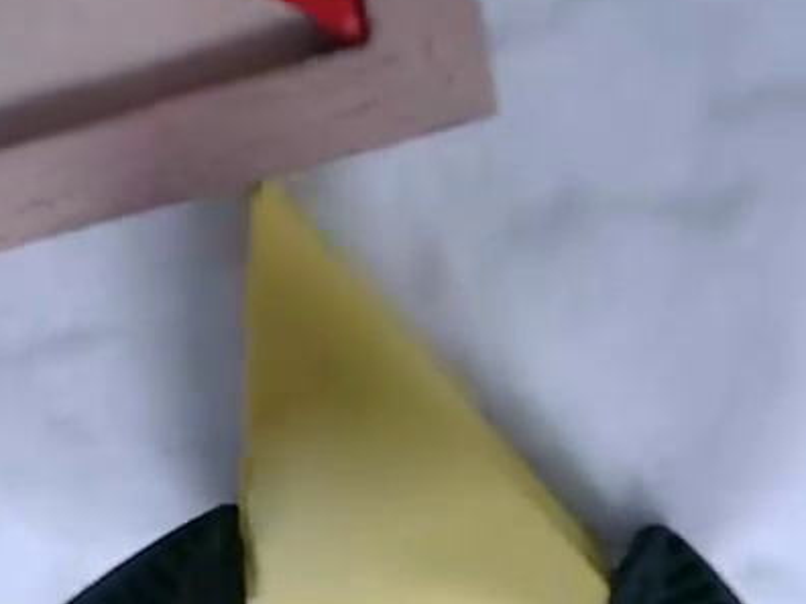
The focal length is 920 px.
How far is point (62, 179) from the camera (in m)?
0.11
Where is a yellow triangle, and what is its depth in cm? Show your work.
Location: (418, 566)
Opposite edges: (243, 505), (568, 517)
Size in the image = √((568 − 243)² + (517 − 505)²) = 325 px
Actual size ≈ 4.5 cm
Distance = focal length × actual size / size in the image = 920 × 4.5 / 325 = 12.7 cm
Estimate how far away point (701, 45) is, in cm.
10.4
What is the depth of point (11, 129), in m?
0.11
